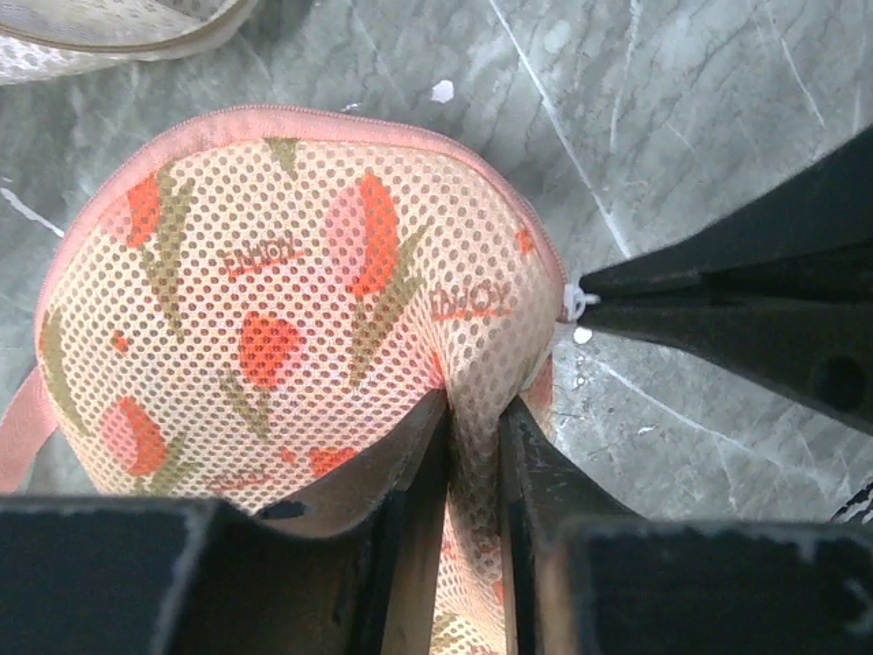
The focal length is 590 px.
> Hit the white clip from its left side, as seen in the image: would it move toward the picture's middle?
No
> Would the white clip have to move leftward in the picture to reach its centre?
Yes
